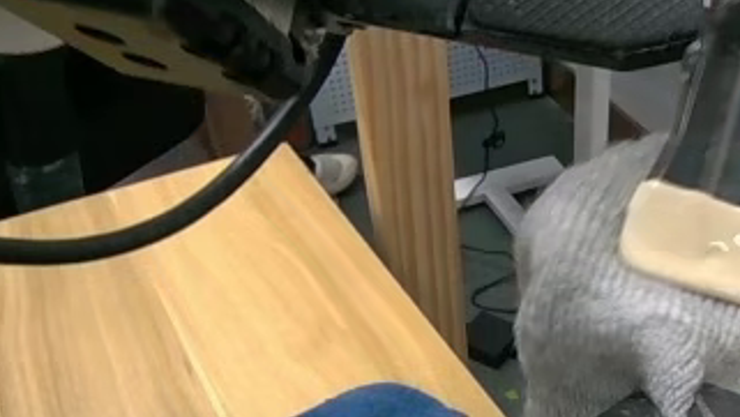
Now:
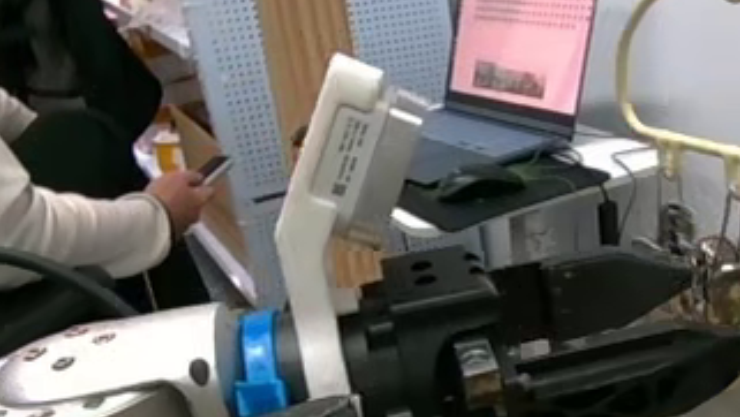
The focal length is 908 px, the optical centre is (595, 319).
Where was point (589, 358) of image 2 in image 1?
moved
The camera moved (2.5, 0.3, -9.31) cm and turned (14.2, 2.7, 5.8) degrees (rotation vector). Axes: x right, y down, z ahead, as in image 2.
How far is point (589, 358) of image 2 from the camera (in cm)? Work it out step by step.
In image 1: it moved, so can't triangulate
Estimated depth ≈ 23.1 cm
